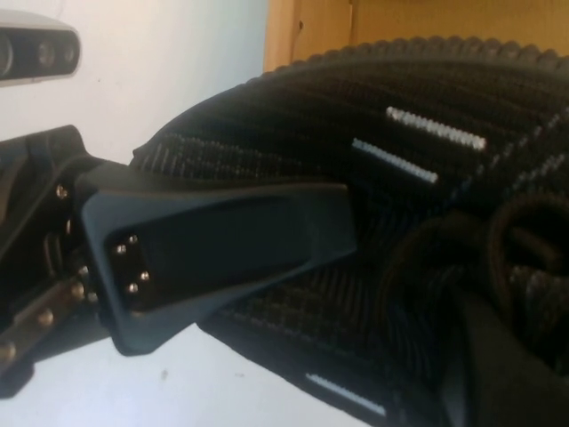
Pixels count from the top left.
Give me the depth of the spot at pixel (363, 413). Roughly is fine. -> about 15 centimetres
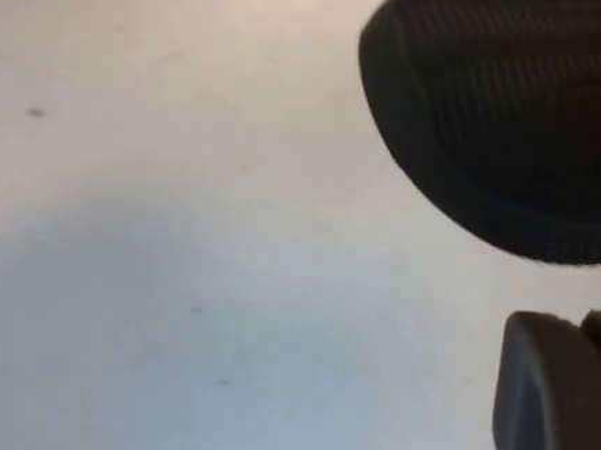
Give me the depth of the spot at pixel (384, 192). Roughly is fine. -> about 39 centimetres
